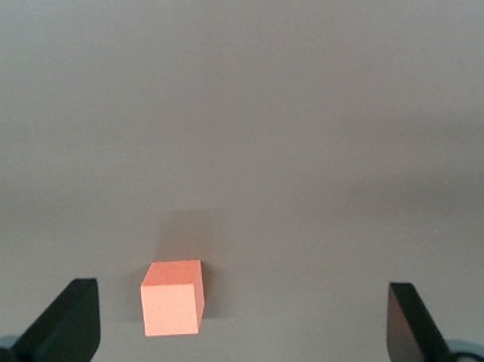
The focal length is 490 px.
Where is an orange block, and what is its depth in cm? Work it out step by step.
Pixel: (173, 282)
Opposite edges: (170, 262), (174, 334)
Size in pixels = √((174 − 170)² + (334 − 262)²) = 72 px
Physical size ≈ 8.1 cm
Distance = focal length × physical size / size in pixels = 490 × 8.1 / 72 = 55.1 cm
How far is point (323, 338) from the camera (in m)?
0.635
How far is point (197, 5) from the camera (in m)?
0.547
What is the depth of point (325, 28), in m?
0.557
